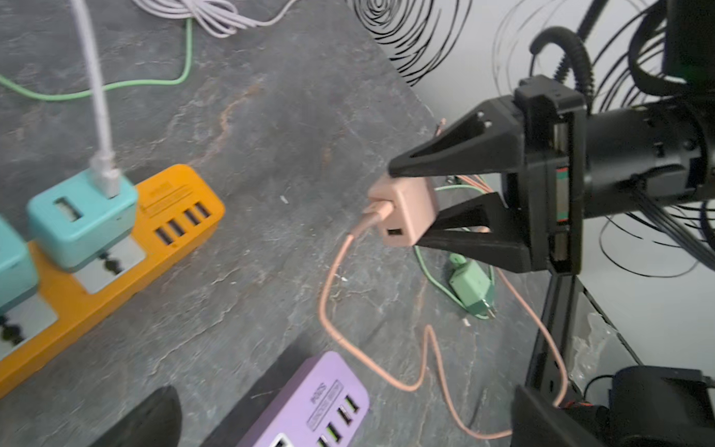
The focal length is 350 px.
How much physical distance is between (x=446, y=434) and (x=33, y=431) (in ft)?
0.970

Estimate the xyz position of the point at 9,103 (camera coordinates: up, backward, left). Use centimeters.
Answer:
(7.6, -22.1, 23.5)

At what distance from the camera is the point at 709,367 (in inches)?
22.27

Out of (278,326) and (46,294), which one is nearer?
(46,294)

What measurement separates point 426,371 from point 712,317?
0.496m

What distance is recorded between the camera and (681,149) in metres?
0.178

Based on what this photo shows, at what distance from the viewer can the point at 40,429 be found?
17.6cm

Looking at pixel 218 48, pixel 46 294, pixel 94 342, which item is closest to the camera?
pixel 46 294

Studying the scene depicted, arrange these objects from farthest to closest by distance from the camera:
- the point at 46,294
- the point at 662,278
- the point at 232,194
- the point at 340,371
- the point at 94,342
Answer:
the point at 662,278
the point at 232,194
the point at 340,371
the point at 94,342
the point at 46,294

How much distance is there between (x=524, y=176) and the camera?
0.610 ft

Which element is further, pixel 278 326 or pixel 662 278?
pixel 662 278

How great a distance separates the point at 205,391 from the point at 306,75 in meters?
0.333

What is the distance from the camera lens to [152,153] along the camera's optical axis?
266mm

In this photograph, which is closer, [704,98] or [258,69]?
[704,98]

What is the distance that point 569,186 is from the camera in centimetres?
18.6

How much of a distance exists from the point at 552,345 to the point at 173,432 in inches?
19.23

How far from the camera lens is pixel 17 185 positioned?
0.681 ft

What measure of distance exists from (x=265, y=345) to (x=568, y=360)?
0.414 metres

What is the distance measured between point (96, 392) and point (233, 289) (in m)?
0.095

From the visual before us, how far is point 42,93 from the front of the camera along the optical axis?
9.26 inches

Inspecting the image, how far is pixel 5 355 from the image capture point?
0.157m

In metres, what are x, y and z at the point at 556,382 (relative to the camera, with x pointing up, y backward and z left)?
(-0.177, -0.434, -0.237)

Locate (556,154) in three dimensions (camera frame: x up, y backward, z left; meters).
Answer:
(0.033, -0.180, -0.102)
